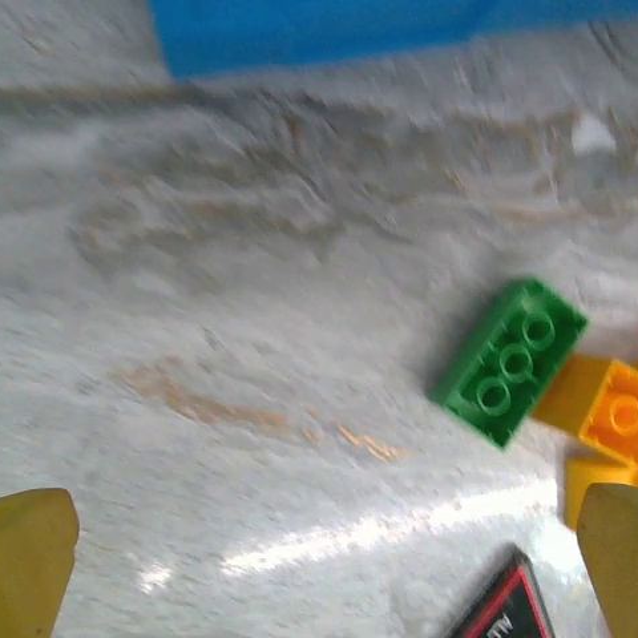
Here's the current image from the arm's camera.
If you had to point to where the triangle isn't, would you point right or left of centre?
left

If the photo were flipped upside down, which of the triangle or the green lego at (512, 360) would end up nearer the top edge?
the triangle

